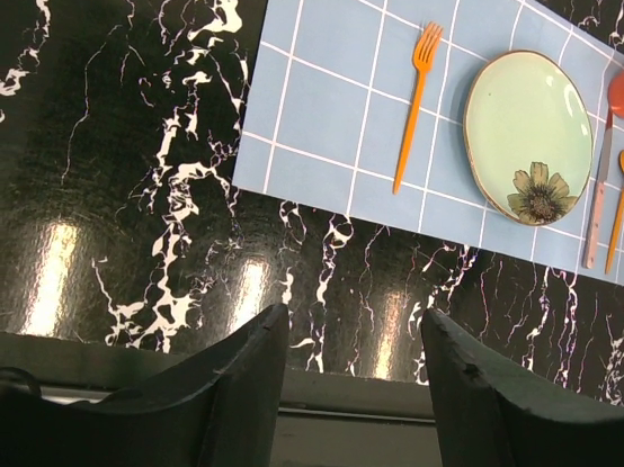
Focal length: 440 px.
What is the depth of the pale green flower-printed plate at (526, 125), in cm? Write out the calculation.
True size ≈ 19.5 cm
Edges: (528, 52), (528, 224)
Size in pixels = 224 - 52 = 172 px
Distance = focal length * true size / size in pixels = 440 * 19.5 / 172 = 49.9 cm
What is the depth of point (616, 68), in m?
0.59
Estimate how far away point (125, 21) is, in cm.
33.8
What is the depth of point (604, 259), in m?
0.59
